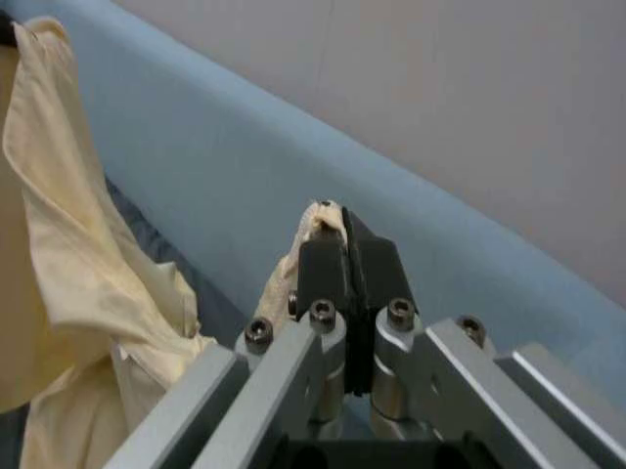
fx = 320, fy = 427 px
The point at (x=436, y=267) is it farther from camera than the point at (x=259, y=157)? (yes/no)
no

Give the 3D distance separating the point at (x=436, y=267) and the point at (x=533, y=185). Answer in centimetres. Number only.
21.0

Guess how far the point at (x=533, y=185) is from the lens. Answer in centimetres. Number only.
56.0

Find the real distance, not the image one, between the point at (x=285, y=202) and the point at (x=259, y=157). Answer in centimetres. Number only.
9.6

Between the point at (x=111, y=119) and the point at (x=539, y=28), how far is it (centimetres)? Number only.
108.0

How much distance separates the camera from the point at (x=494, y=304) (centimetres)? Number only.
50.5

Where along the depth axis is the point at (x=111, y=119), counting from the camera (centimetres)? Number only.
97.1

